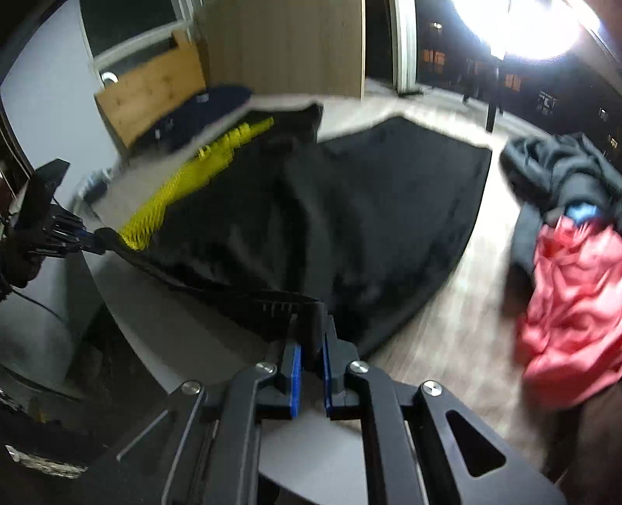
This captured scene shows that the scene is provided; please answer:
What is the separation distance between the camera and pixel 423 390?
65mm

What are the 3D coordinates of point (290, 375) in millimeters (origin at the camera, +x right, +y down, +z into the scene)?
(-7, 41, 78)

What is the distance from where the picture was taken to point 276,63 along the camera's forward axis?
470mm

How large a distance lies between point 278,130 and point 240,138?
72 mm

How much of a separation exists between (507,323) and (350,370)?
0.635ft

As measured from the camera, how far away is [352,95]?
44.9cm

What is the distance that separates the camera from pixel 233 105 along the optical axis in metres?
0.507

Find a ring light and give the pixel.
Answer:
[521, 27]

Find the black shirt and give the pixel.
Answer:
[350,217]

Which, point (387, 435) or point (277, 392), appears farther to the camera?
point (277, 392)

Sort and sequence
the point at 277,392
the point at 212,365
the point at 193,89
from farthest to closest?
the point at 193,89 → the point at 212,365 → the point at 277,392

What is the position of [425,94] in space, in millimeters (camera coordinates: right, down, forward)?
(311, -442, 474)

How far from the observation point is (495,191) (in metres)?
0.258

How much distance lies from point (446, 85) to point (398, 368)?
2.233 feet

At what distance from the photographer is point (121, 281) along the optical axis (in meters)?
0.266

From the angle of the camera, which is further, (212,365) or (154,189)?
(154,189)

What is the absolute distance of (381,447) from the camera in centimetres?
4.4

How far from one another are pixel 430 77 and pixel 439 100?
0.077 meters

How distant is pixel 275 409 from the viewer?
67mm
